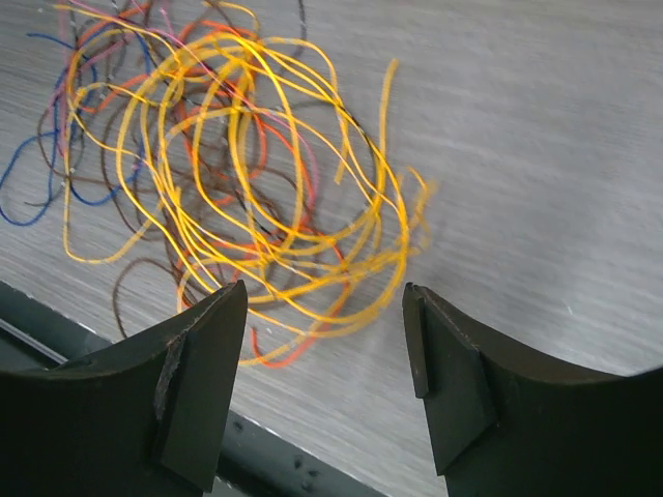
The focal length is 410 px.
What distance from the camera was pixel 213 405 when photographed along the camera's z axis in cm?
11.2

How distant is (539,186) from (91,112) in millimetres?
313

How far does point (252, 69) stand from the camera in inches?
10.38

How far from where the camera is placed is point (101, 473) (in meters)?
0.064

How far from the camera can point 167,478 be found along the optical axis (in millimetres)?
85

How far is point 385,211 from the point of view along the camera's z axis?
0.234 metres

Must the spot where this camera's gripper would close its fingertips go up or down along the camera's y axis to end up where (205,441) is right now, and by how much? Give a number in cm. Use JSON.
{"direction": "down", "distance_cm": 3.3}

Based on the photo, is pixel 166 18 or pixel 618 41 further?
pixel 166 18

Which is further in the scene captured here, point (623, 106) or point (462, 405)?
point (623, 106)

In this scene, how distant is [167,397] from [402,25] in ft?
0.781

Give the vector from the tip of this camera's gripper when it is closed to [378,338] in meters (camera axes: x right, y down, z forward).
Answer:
(0.029, 0.033, 0.082)

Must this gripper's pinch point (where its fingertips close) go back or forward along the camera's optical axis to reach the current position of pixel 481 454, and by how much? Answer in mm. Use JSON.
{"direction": "back", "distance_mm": 70}

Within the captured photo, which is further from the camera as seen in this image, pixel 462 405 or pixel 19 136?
pixel 19 136

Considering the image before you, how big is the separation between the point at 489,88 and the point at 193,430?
21.8 cm

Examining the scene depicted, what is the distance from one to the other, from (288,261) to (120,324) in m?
0.136

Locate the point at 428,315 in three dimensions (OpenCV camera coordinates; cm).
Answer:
(2.9, 2.1, 12.4)

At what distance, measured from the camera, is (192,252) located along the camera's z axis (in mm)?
266

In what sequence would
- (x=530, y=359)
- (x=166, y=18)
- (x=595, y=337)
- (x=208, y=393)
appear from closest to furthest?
(x=530, y=359) < (x=208, y=393) < (x=595, y=337) < (x=166, y=18)

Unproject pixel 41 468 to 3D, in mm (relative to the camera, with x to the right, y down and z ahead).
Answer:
(-38, 29, 52)

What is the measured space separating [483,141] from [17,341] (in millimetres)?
370

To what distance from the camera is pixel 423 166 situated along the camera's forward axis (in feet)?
0.755

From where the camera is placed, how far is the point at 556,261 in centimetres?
20.8

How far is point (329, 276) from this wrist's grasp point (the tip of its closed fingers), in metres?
0.091

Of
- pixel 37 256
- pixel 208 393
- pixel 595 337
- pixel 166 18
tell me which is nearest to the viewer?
pixel 208 393

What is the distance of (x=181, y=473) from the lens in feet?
0.293

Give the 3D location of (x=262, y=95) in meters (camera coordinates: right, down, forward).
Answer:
(-0.046, -0.099, 0.262)

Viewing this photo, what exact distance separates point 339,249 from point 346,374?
0.240 feet
